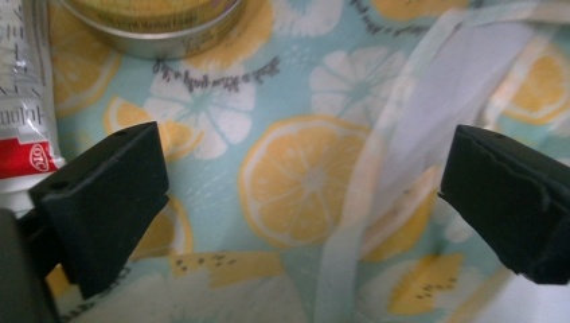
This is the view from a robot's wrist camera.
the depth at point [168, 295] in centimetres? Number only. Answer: 7.8
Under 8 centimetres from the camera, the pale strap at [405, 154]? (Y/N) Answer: N
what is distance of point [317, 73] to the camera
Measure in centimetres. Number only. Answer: 11.8
